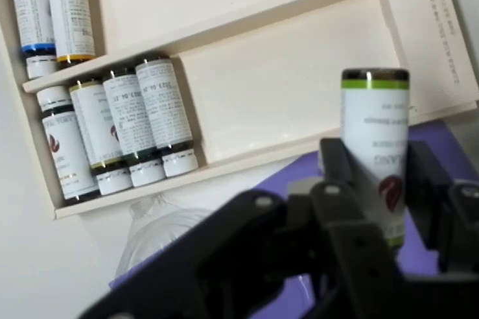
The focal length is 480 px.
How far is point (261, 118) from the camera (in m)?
0.32
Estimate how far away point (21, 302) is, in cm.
34.8
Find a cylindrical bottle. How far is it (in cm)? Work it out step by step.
Position in the image: (64, 138)
Opposite edges: (49, 87), (83, 200)
Apparent span = sqrt((83 - 49)**2 + (200 - 87)**2) = 118 px
Actual span ~ 7.9 cm
Distance from the camera = focal length * actual span / apparent span = 480 * 7.9 / 118 = 32.1 cm
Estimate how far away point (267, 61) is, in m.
0.32
